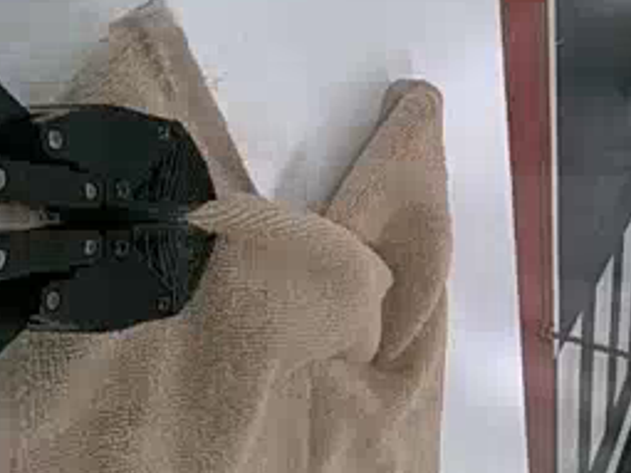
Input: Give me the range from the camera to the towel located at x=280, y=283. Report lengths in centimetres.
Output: 26.8 cm
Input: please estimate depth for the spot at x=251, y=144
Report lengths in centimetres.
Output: 25.4 cm
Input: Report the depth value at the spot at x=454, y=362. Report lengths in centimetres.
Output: 45.1 cm
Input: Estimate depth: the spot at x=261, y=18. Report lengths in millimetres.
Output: 246 mm
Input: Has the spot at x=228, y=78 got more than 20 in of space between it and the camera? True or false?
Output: false
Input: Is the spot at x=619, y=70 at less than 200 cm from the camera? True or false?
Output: false
